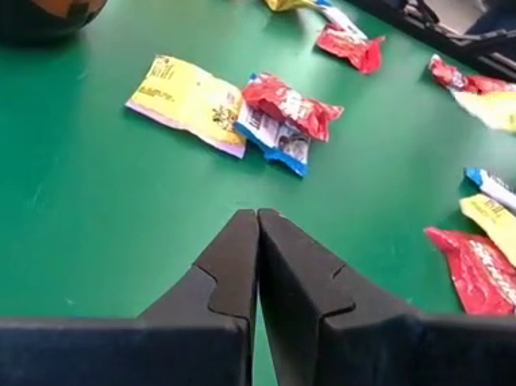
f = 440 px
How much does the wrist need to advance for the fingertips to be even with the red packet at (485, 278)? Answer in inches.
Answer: The red packet at (485, 278): 5.5 in.
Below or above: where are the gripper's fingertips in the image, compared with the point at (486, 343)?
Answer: The gripper's fingertips appear above the point at (486, 343) in the image.
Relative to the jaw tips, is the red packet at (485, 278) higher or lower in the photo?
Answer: The red packet at (485, 278) is lower in the photo.
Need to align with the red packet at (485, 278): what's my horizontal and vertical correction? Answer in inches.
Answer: It needs 6.3 in to the right and 4.5 in down.
